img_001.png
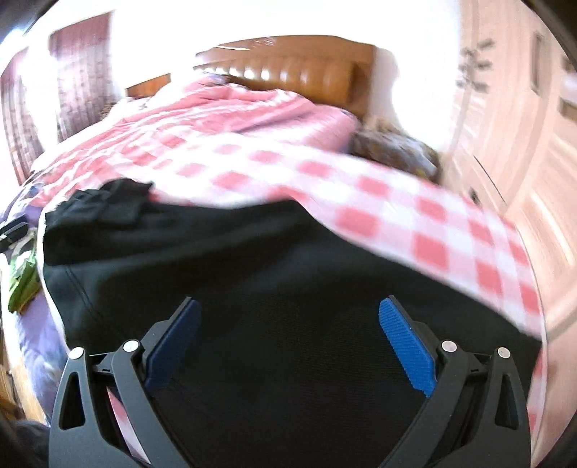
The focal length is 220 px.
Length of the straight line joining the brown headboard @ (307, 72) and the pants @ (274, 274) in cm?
166.1 cm.
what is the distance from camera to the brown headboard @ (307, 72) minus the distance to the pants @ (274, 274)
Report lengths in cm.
107.0 cm.
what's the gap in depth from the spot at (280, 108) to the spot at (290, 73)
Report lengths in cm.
28.7 cm.
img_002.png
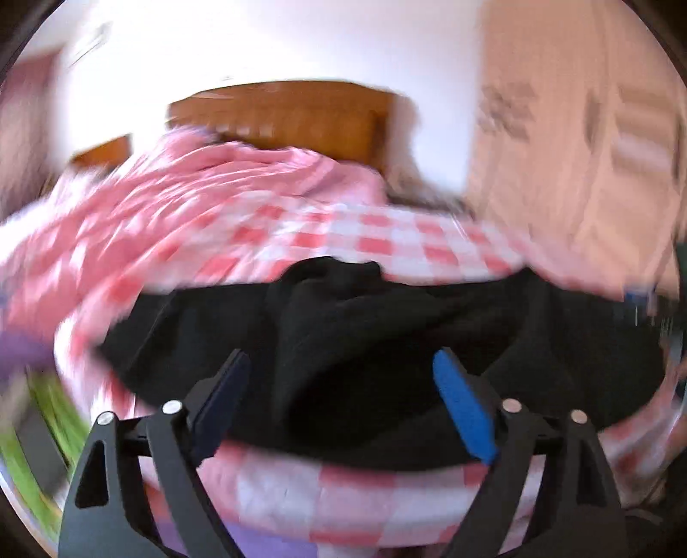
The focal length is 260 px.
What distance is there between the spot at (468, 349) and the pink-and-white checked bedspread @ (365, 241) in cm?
25.8 cm.
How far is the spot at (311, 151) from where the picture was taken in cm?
140.2 cm.
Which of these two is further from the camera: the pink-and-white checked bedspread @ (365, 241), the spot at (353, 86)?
The spot at (353, 86).
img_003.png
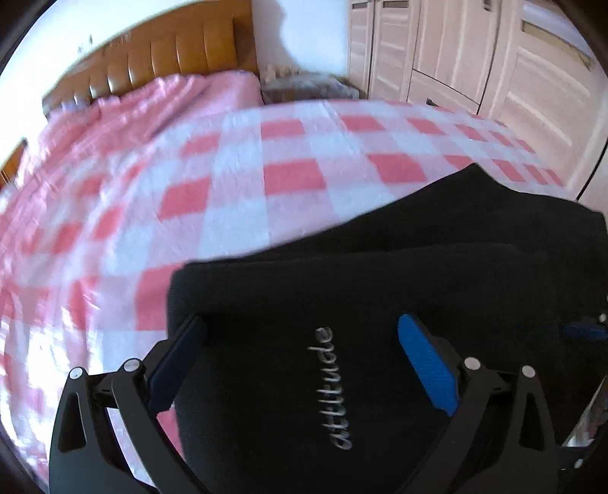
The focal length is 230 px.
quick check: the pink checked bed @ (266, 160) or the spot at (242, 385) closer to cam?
The spot at (242, 385).
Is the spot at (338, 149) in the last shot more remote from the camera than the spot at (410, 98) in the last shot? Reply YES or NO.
NO.
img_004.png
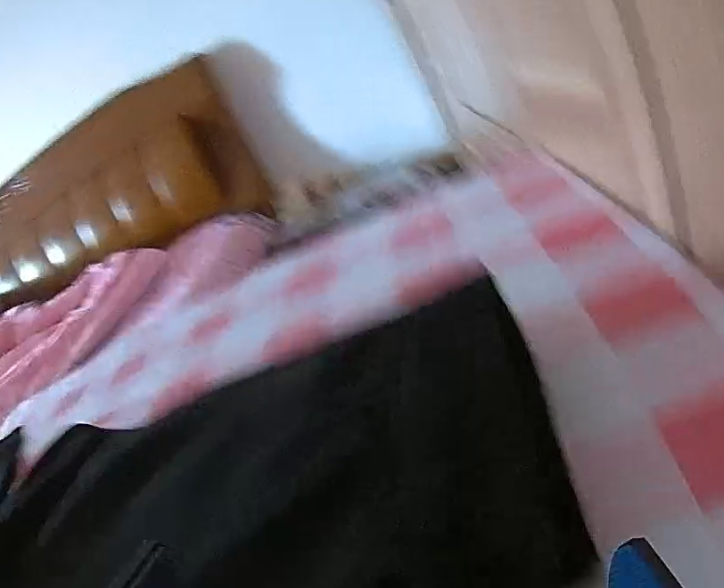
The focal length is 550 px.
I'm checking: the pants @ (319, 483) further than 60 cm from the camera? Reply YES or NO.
NO.
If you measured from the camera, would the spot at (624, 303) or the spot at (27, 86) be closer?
The spot at (624, 303).
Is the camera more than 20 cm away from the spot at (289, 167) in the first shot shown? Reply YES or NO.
YES.
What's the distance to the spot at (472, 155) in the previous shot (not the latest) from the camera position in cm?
25.8 cm.
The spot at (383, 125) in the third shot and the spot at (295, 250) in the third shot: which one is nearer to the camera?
The spot at (295, 250) in the third shot.
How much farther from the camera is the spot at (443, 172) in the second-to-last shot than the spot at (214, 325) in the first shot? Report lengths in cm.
3.8 cm.
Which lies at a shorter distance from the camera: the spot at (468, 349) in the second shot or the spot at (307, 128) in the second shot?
The spot at (468, 349) in the second shot.
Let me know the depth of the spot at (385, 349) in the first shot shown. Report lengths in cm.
16.9 cm.
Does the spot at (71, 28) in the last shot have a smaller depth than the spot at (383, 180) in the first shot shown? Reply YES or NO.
NO.
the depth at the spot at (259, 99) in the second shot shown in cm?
144.7 cm.
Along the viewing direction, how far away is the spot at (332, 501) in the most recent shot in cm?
23.1 cm.
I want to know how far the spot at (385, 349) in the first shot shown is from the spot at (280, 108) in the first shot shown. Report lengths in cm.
122.0 cm.
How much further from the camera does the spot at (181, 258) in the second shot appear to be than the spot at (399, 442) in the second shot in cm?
18.1 cm.
